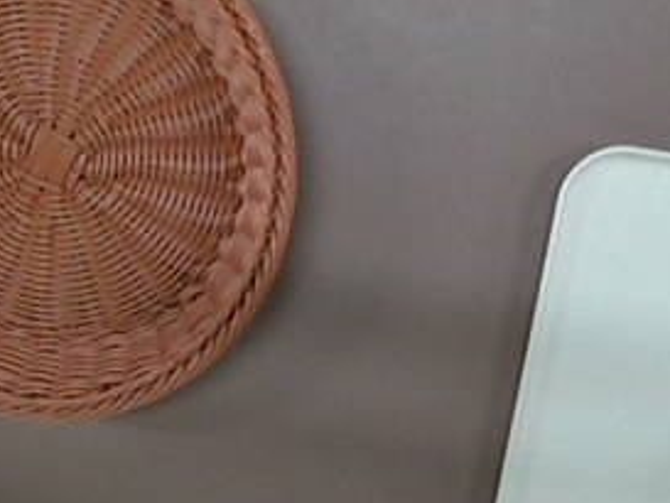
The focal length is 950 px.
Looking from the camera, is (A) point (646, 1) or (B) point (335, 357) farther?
(B) point (335, 357)

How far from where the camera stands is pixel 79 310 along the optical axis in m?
0.57

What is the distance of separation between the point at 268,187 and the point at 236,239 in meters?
0.05

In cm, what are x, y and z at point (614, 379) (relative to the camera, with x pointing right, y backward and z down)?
(16.6, -56.7, 7.6)

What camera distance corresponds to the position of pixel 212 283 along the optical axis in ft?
1.80

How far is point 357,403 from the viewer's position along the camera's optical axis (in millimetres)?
583

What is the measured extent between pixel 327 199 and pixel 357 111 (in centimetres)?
5.3

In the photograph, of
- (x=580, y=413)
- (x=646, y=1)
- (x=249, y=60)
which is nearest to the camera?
(x=249, y=60)

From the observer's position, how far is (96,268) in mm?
567

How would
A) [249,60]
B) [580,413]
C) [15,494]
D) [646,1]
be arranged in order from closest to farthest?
[249,60] → [646,1] → [580,413] → [15,494]

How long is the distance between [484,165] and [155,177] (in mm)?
189

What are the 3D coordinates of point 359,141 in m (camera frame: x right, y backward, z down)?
(0.014, -0.557, -0.063)

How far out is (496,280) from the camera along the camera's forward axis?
56.4cm

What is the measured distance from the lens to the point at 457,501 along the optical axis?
23.17 inches

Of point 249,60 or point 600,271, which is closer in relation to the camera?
point 249,60

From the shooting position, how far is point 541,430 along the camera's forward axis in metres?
0.57

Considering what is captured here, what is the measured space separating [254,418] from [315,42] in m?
0.23

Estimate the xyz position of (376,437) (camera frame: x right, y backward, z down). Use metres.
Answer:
(0.026, -0.585, 0.116)

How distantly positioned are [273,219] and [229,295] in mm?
51

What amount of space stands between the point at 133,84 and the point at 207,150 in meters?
0.06

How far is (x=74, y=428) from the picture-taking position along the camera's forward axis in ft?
1.97

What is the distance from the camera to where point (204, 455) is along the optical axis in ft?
1.95

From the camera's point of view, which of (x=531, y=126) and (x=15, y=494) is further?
(x=15, y=494)
